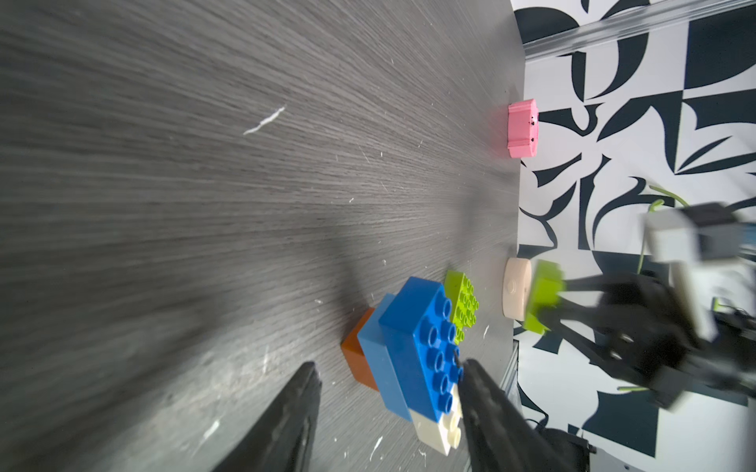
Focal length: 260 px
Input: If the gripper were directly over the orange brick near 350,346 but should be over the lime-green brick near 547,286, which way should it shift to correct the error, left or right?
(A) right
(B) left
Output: A
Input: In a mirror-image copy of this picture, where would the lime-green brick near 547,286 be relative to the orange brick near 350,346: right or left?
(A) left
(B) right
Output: A
